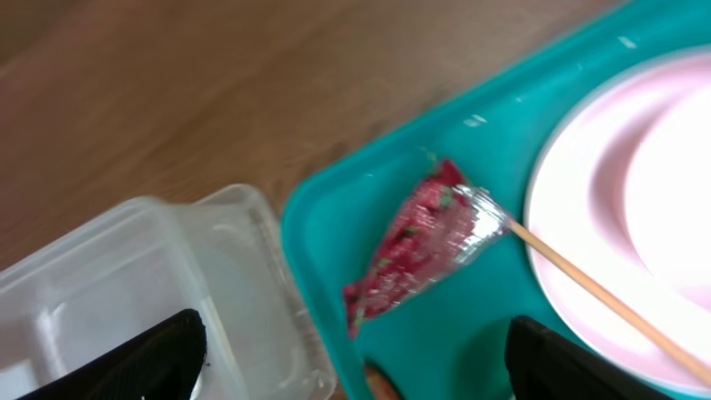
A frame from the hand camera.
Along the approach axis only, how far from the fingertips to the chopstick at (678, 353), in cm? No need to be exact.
7 centimetres forward.
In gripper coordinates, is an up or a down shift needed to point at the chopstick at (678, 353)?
For pointing at the chopstick at (678, 353), the required vertical shift in the gripper's own frame is down.
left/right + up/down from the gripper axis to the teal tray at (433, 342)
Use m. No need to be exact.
The gripper should go 0.06 metres to the right and 0.13 metres down.
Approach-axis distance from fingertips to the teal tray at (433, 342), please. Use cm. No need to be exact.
Something like 12 centimetres.
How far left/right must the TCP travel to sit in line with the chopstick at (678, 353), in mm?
Roughly 175 millimetres to the right.
